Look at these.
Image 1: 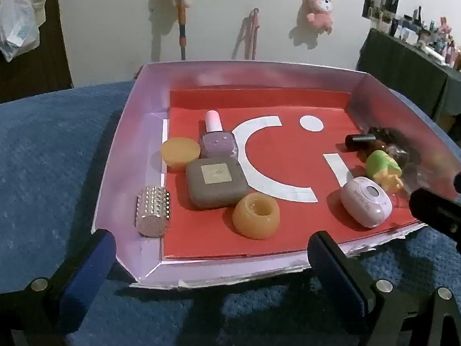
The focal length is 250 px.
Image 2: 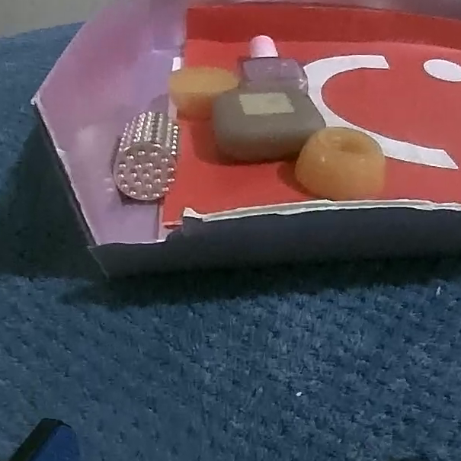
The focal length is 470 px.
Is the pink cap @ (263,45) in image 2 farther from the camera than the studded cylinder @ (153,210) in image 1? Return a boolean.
True
